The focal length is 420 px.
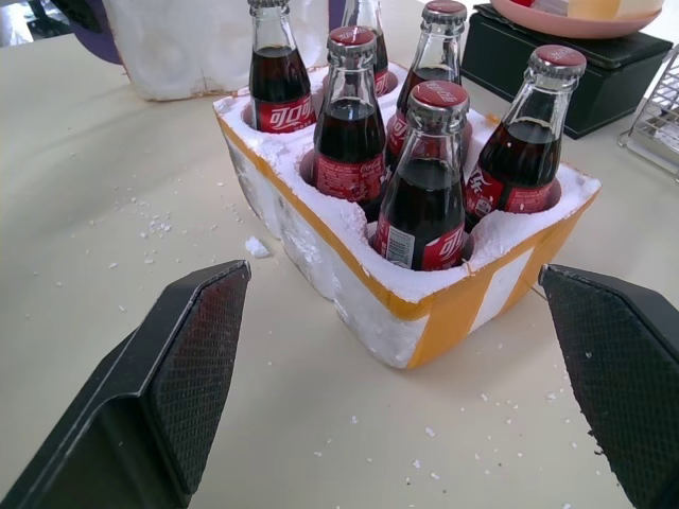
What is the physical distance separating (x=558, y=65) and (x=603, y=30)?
1.042ft

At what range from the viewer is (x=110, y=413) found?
0.055m

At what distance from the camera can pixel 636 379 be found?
0.222 ft

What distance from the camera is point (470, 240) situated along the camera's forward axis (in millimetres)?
253

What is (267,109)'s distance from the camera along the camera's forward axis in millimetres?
311

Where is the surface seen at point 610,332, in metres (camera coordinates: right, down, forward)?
(0.050, 0.014, 0.075)

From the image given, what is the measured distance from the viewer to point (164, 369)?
6.0 centimetres

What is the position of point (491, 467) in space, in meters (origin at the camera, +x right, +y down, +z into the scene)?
(0.093, 0.127, 0.247)

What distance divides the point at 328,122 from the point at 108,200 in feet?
0.893

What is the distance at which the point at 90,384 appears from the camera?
0.058 metres

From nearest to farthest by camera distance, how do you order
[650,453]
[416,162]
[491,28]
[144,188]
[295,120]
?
[650,453] < [416,162] < [295,120] < [144,188] < [491,28]

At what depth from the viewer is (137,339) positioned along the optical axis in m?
0.065

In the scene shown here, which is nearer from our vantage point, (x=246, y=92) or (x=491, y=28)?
(x=246, y=92)

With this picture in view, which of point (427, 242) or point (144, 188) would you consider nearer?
point (427, 242)

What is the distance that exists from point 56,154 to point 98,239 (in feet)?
0.567

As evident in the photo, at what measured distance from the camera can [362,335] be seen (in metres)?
0.279

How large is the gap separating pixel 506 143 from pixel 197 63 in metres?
0.415

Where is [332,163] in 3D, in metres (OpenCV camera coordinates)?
(-0.002, -0.058, 0.265)

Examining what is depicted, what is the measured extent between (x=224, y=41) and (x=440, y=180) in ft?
1.340

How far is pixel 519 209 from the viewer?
0.254 metres

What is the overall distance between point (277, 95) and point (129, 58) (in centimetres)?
30.4

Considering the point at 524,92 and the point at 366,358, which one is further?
the point at 366,358

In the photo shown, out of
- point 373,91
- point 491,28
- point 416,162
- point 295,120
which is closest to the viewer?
point 416,162
